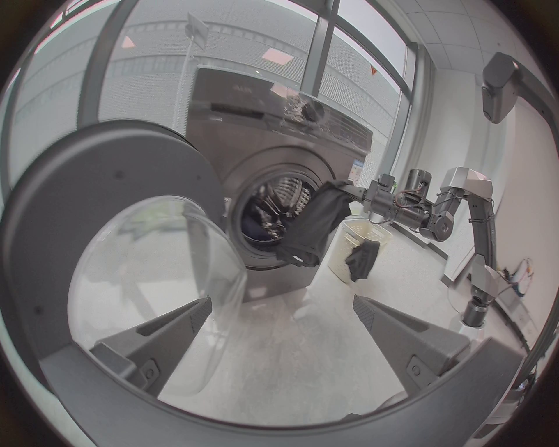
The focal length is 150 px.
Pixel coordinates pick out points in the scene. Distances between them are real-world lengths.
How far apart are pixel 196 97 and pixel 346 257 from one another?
0.94 m

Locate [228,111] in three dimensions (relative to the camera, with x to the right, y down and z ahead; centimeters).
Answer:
(-11.0, -24.2, 27.6)

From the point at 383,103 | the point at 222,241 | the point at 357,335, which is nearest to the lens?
the point at 222,241

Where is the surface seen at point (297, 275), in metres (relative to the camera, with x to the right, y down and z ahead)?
(0.086, 0.250, 0.703)

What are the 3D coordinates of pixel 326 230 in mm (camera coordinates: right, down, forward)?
(120, 20, 376)

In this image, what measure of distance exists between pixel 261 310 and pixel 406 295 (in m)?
1.11

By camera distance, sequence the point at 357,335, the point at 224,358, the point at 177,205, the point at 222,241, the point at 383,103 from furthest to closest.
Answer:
the point at 383,103, the point at 357,335, the point at 224,358, the point at 222,241, the point at 177,205

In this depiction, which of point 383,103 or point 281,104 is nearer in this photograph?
point 281,104

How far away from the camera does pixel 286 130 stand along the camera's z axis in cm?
34.5

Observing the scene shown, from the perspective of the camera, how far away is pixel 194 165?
194 mm

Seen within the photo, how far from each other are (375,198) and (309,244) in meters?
0.19

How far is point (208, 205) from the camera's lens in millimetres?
267

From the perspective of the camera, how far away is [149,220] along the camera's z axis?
0.446 feet

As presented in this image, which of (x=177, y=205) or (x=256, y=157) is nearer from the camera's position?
(x=177, y=205)

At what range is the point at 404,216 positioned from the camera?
0.858ft

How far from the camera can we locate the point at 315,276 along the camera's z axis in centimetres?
93.8

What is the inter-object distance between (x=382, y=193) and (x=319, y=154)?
22.0cm

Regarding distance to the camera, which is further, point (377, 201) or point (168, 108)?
point (168, 108)

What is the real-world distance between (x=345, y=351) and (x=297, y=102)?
940 millimetres

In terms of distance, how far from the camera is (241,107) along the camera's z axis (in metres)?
0.27

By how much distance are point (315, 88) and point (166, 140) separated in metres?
1.21

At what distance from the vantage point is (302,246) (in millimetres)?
381

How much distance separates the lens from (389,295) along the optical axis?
34.30 inches
